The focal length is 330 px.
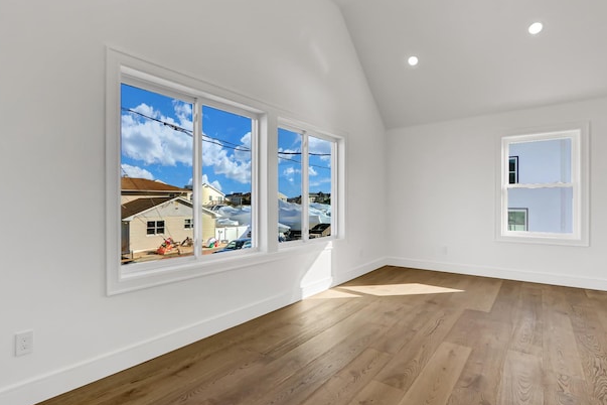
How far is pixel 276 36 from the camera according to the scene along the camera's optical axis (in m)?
3.43

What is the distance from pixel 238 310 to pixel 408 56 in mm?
4030

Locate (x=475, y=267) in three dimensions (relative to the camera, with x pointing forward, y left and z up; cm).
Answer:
(504, -268, -101)

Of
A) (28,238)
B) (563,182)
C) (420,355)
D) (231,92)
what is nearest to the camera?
(28,238)

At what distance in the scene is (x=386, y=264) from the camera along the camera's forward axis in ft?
19.1

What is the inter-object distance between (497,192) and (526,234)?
72cm

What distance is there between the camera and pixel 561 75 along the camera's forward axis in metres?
4.10

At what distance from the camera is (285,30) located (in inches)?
140

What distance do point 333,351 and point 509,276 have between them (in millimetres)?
3588

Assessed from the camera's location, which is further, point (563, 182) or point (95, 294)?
point (563, 182)

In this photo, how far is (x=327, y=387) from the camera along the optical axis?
2.03m

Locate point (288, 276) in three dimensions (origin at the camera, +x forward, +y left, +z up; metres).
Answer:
(3.66, 0.17, -0.83)

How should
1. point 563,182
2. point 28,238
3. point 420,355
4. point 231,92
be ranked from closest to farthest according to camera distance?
point 28,238
point 420,355
point 231,92
point 563,182

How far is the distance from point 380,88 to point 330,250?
2.76 m

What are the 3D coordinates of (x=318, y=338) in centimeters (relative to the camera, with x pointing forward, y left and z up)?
(277, -13, -116)

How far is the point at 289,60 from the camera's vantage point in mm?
3630

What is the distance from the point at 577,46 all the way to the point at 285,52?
3.42 meters

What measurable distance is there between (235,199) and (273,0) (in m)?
2.09

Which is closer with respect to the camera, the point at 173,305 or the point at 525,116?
the point at 173,305

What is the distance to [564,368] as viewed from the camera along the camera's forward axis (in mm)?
2231

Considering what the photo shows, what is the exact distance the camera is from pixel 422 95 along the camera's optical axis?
5.06m

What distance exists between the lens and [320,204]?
443 cm
